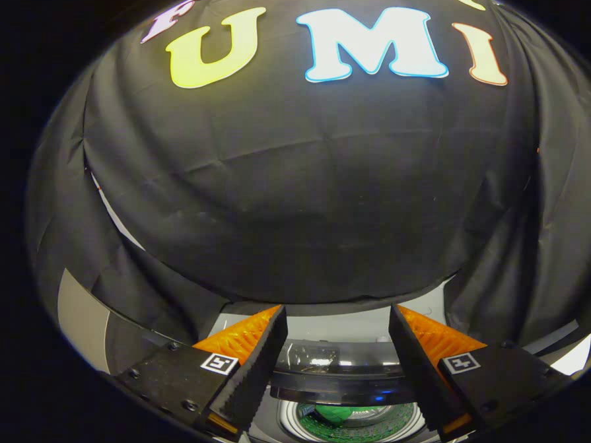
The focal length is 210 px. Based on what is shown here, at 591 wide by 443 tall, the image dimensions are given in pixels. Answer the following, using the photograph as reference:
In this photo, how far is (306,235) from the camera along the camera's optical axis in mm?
717

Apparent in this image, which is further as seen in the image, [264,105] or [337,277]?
[337,277]

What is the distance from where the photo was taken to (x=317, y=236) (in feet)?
2.35

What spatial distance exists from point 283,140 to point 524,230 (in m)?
0.91

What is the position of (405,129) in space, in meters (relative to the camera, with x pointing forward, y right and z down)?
(0.462, 0.280, -0.289)

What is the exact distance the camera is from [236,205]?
2.224 feet

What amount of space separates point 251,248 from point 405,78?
80.2cm

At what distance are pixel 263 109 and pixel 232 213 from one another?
0.39m

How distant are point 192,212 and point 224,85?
495 millimetres

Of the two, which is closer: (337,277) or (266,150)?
(266,150)

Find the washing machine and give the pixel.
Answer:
(337,402)

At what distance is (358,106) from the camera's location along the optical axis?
1.469 feet

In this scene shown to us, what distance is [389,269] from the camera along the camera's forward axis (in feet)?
2.60

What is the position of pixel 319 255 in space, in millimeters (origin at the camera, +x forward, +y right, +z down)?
(768, 84, 141)

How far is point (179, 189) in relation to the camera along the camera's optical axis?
65.5cm

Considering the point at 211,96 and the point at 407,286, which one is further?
the point at 407,286

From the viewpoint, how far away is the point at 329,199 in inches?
24.63

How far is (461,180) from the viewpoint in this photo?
1.737ft

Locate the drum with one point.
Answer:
(377, 423)
